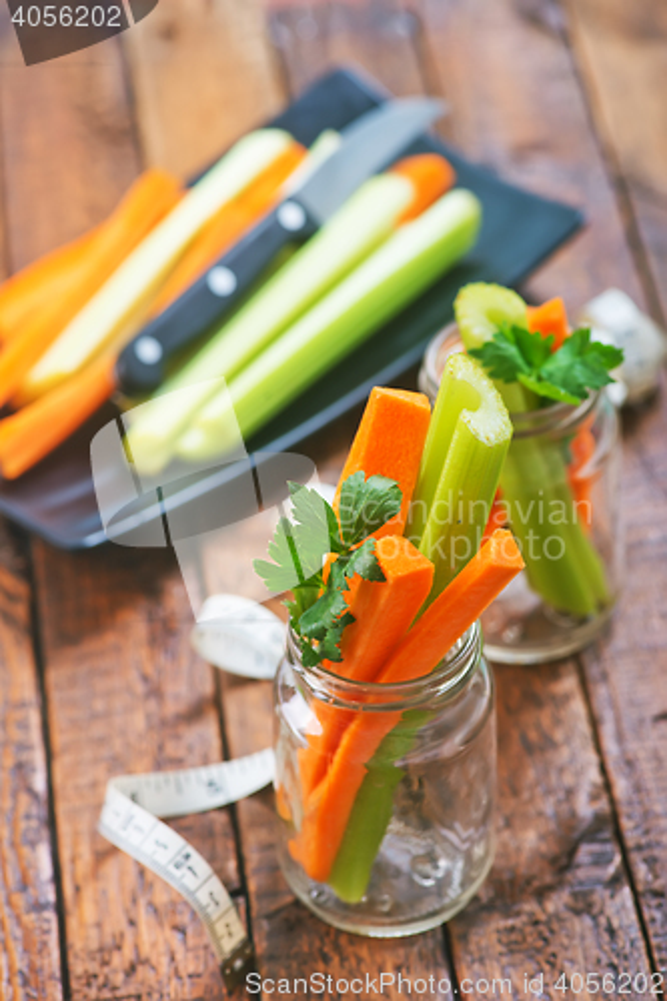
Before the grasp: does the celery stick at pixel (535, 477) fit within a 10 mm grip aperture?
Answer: No
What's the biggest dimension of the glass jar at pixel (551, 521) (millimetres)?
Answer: 131 mm
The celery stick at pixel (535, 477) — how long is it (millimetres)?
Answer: 128 mm
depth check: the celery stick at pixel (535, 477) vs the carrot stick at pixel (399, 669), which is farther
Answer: The celery stick
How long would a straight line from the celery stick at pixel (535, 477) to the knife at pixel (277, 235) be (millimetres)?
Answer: 194 mm
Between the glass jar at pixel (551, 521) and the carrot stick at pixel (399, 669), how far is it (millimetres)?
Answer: 122 mm
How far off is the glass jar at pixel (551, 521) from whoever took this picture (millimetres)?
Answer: 617 mm
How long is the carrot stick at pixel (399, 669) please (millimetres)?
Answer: 120 mm
